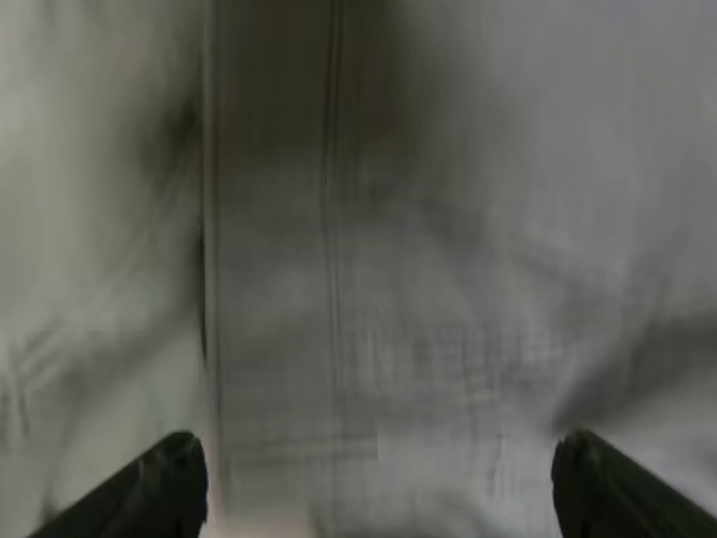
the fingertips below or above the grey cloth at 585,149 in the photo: Below.
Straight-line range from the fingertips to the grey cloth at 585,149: 8.8 in.
